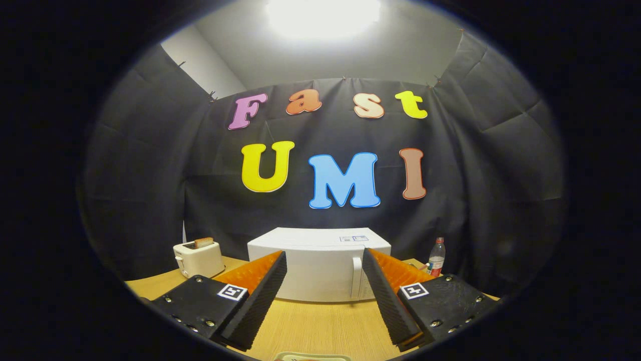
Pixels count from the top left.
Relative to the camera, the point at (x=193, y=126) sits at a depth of 74.9 centimeters.
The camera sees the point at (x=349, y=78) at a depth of 90.0 centimeters.
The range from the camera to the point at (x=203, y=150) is 80.2 centimeters.
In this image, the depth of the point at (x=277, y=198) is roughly 77.8 centimeters.
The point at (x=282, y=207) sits 77.0 centimeters from the camera.
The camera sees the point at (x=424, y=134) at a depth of 77.9 centimeters.
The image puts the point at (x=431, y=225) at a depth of 69.0 centimeters.
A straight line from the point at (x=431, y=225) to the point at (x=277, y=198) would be 80.3 centimeters long.
